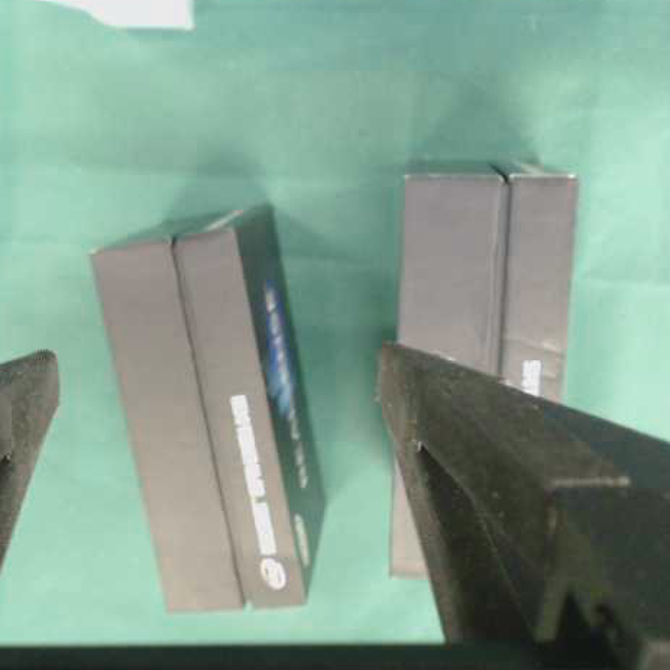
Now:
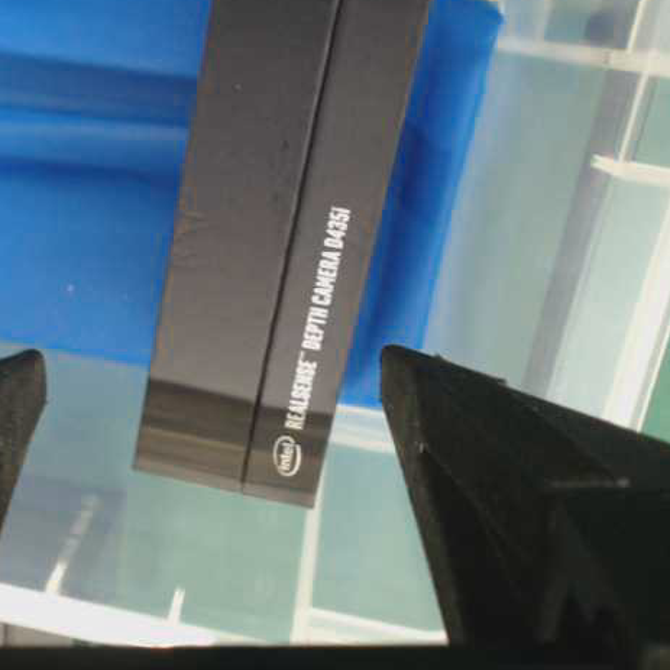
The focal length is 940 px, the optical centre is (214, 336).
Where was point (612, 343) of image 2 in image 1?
out of view
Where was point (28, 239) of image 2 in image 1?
out of view
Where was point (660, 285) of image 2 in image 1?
out of view
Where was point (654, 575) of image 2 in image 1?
on the gripper
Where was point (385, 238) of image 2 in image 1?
out of view
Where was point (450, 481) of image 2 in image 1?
on the gripper
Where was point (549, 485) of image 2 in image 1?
on the gripper
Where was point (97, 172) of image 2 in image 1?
out of view
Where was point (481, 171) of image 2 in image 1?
out of view
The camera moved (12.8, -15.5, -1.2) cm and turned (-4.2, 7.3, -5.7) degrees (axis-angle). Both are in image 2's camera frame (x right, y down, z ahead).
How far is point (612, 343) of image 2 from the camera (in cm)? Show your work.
Match in image 1: out of view, so can't triangulate
Estimated depth ≈ 19.4 cm
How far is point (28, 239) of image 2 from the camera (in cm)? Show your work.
Match in image 1: out of view, so can't triangulate
Estimated depth ≈ 34.4 cm
